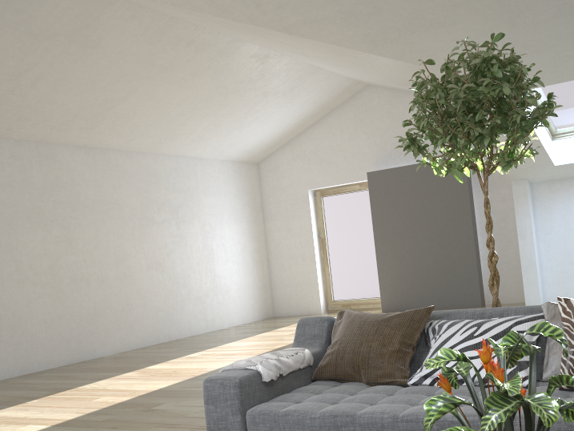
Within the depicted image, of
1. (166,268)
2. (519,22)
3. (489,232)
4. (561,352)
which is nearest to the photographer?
(561,352)

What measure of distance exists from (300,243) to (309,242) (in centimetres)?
18

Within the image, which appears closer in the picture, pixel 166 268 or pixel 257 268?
pixel 166 268

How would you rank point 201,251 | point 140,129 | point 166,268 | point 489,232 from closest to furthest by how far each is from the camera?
1. point 489,232
2. point 140,129
3. point 166,268
4. point 201,251

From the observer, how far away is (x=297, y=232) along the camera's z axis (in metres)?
12.4

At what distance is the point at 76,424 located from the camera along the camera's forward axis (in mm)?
4984

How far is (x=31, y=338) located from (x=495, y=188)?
22.2ft

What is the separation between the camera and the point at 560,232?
9.27m

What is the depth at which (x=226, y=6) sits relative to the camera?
665 cm

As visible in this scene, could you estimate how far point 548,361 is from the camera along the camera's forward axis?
2.82 m

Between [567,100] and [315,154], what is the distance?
482cm

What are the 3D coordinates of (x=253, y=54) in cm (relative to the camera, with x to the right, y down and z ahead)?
(-43, -203, 912)

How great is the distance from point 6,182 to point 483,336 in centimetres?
685

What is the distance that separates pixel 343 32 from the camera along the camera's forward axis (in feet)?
22.5

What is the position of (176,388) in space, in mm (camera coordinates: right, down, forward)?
(-950, 1492, 6059)

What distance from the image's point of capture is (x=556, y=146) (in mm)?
8928

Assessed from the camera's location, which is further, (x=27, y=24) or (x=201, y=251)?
(x=201, y=251)

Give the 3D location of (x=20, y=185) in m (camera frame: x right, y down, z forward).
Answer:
(-3.17, -0.35, 8.51)

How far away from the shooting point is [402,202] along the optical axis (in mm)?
11026

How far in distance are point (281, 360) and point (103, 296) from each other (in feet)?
21.7

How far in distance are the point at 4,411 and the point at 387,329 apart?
4021 mm

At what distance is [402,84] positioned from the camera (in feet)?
33.4

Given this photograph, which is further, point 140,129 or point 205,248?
point 205,248
